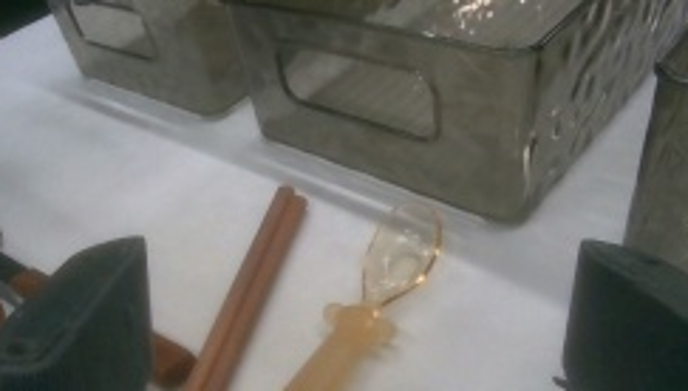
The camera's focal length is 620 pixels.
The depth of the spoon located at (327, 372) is 7.6 in.
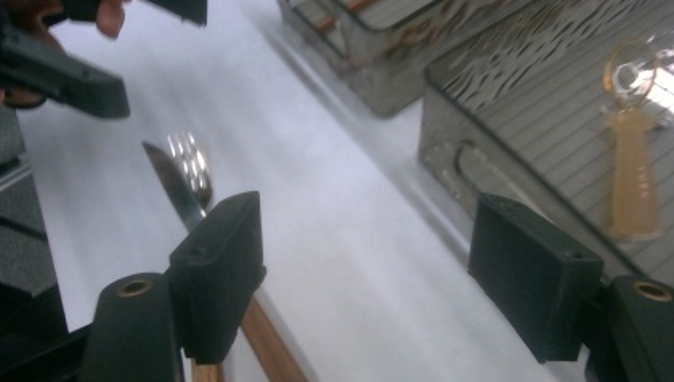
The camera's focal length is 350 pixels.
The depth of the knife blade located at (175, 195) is 9.3 in.
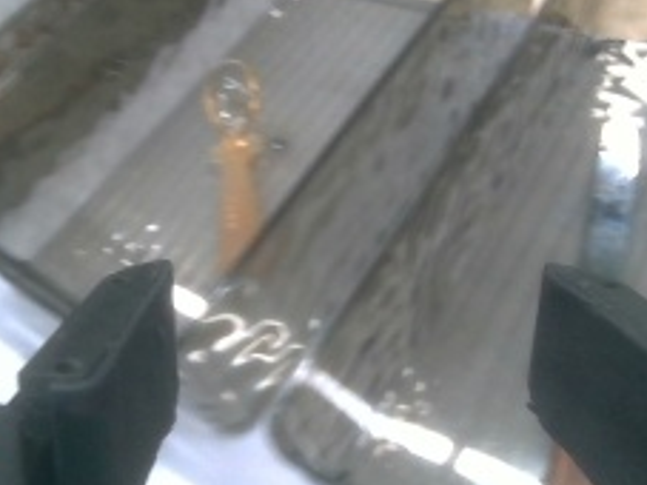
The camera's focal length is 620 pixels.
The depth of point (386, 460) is 8.4 in.
